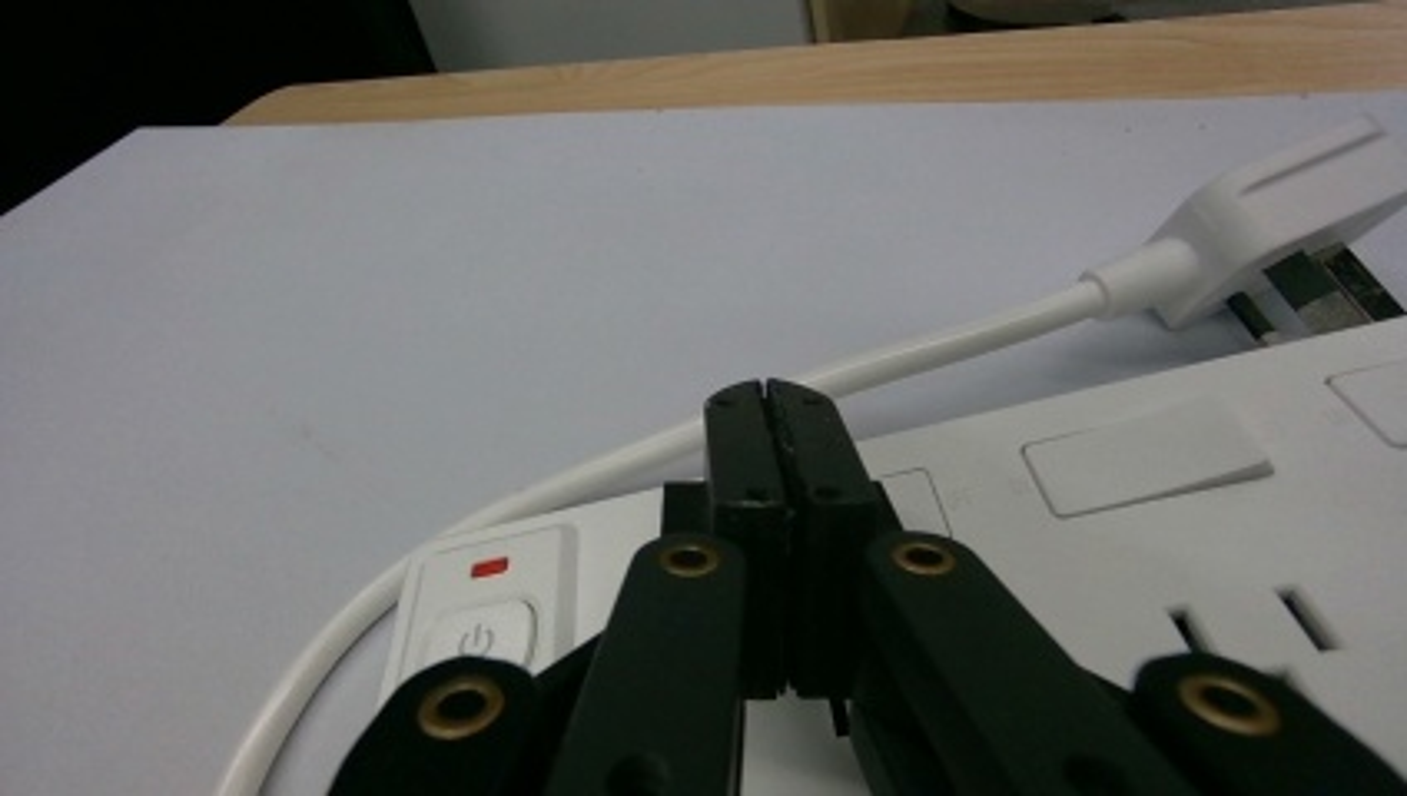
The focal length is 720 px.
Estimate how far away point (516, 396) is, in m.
0.19
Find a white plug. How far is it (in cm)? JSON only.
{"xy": [1262, 203], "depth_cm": 12.1}
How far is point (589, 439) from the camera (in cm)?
17.2
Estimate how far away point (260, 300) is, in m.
0.27
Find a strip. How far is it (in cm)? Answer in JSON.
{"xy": [1146, 452], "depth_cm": 10.4}
